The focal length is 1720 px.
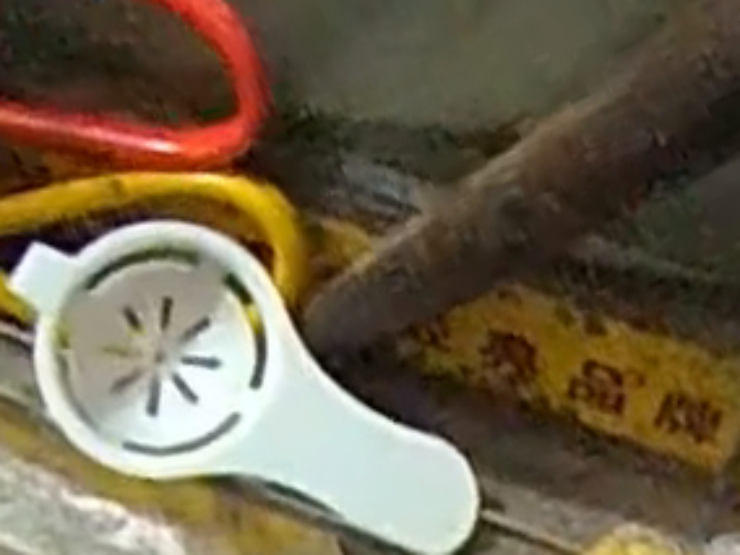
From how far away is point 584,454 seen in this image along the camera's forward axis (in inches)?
16.91

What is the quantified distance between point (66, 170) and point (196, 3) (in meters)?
0.06

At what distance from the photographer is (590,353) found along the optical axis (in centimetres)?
40.4

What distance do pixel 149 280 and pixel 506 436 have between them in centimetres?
9.7

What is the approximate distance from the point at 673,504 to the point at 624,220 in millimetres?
91

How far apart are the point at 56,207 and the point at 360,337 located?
0.265ft

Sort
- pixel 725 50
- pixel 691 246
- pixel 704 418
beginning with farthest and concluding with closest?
pixel 704 418
pixel 691 246
pixel 725 50

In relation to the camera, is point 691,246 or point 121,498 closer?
point 691,246

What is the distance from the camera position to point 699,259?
370mm

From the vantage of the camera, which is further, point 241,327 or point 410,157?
point 241,327

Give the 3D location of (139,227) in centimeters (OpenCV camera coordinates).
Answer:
(-5.4, -1.2, 40.4)

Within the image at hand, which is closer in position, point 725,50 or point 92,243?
point 725,50

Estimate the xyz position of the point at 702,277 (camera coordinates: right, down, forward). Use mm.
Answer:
(71, 0, 373)

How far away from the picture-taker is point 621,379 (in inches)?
15.99

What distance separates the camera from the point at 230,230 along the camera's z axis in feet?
1.34

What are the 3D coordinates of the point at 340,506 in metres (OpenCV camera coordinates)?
(-0.007, 0.053, 0.404)

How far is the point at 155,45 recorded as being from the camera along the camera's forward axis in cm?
38.6

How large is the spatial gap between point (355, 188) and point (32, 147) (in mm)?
80

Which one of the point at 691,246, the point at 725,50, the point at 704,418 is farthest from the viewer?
the point at 704,418

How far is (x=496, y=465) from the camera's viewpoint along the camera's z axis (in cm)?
43.3

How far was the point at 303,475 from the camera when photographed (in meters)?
0.40

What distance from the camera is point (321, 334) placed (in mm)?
422
